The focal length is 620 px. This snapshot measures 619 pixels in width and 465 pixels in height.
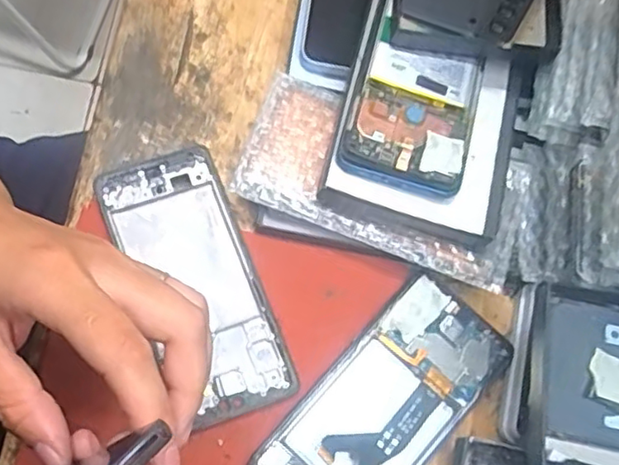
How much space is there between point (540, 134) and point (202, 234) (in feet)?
0.708

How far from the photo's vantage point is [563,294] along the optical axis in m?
0.353

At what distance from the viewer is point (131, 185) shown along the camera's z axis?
371mm

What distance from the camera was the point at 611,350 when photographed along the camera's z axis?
347mm

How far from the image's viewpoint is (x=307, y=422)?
34.7 cm

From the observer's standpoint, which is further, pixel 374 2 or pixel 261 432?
pixel 374 2

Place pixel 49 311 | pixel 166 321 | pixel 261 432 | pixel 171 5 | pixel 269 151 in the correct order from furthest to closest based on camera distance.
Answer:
1. pixel 171 5
2. pixel 269 151
3. pixel 261 432
4. pixel 166 321
5. pixel 49 311

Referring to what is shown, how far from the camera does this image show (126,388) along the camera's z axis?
207 millimetres

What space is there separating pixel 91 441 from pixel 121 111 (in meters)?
0.229

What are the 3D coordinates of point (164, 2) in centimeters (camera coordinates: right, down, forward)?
(-10.0, -15.5, 42.3)

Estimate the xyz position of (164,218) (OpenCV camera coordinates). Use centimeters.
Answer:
(-9.0, -0.9, 37.1)

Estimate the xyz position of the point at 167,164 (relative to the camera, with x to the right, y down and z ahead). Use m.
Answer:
(-0.090, -0.042, 0.381)

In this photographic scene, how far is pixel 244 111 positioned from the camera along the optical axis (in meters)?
0.415

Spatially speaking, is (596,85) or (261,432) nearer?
(261,432)

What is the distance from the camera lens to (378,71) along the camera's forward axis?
15.92 inches

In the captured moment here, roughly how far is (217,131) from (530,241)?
204 millimetres

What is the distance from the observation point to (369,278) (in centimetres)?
39.0

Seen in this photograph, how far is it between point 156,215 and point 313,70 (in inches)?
5.81

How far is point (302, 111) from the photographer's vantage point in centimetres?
39.8

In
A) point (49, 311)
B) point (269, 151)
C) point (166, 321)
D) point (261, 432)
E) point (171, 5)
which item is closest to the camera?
point (49, 311)

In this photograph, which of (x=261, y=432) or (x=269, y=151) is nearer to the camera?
(x=261, y=432)

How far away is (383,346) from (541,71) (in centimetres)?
19.3

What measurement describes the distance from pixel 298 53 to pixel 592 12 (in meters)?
0.173
